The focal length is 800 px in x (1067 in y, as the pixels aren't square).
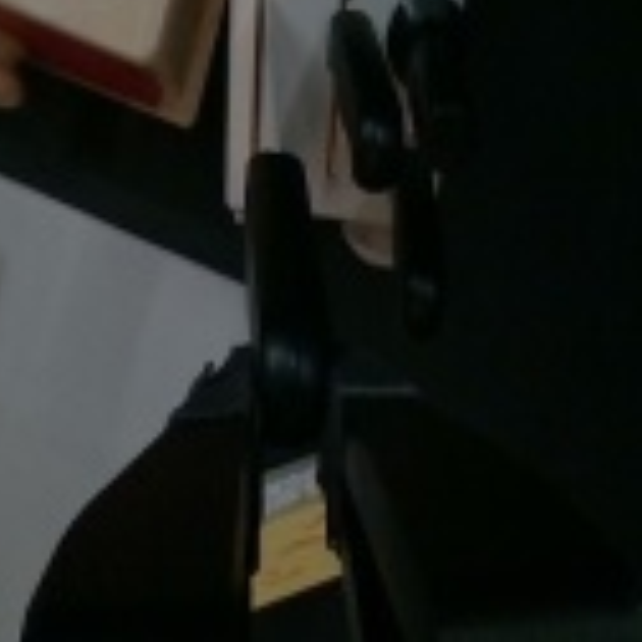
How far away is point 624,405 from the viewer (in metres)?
0.38

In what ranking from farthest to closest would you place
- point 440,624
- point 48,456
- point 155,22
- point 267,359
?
point 48,456
point 155,22
point 267,359
point 440,624

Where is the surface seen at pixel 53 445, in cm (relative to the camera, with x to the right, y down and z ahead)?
(-12.8, 4.5, 37.3)

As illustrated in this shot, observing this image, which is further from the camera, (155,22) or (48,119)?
(48,119)

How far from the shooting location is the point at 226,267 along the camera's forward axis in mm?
377

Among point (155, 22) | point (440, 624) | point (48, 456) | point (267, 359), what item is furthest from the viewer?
point (48, 456)

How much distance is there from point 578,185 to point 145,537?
332mm

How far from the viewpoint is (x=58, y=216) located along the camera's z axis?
37.4cm

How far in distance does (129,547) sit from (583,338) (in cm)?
32.8

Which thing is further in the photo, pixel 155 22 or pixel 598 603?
pixel 155 22

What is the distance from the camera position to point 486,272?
1.242ft

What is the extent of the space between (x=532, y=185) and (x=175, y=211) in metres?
0.17

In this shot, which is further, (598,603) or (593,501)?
(593,501)

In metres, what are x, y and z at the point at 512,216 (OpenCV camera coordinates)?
(0.088, -0.037, 0.379)

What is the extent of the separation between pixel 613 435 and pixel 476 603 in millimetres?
325

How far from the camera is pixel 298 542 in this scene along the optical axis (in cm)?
34.6

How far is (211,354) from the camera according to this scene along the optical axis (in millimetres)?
375

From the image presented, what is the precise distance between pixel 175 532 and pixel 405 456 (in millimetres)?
30

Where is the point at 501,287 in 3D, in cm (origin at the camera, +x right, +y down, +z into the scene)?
(8.3, -1.2, 37.9)

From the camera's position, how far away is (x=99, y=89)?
1.228 feet

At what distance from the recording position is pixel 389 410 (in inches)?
4.38

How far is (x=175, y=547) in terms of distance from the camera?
0.08m

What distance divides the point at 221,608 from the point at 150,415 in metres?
0.31
